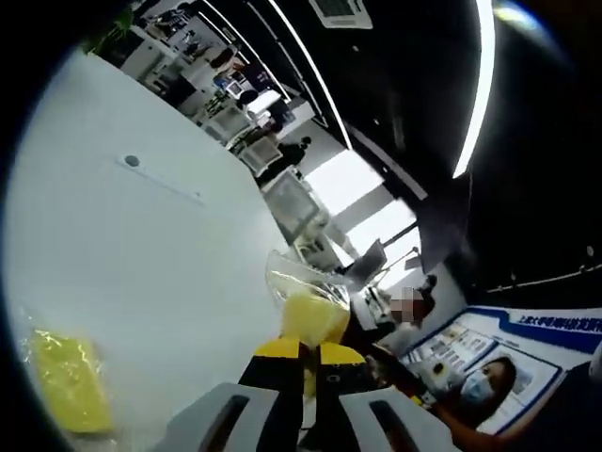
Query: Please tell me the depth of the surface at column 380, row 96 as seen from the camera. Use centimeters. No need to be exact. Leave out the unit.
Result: 226
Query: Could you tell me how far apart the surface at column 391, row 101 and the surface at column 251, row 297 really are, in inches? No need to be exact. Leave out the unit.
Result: 119
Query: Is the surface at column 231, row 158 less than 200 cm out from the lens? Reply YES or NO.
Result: YES
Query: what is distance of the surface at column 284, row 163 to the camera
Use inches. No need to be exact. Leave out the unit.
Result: 119
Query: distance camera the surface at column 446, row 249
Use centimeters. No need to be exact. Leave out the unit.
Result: 90
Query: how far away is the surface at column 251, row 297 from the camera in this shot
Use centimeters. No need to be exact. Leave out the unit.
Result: 41
